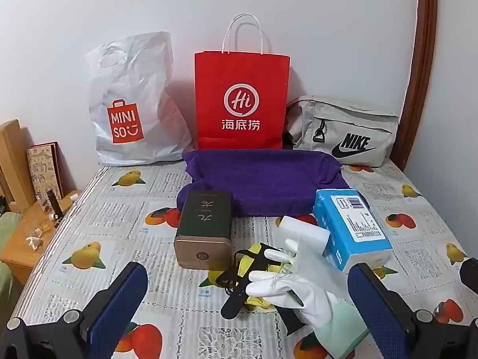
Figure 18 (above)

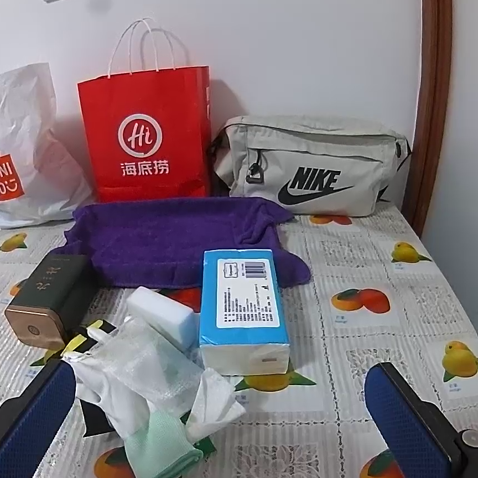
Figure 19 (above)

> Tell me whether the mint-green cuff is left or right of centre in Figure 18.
right
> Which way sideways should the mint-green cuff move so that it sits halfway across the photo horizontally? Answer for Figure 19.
right
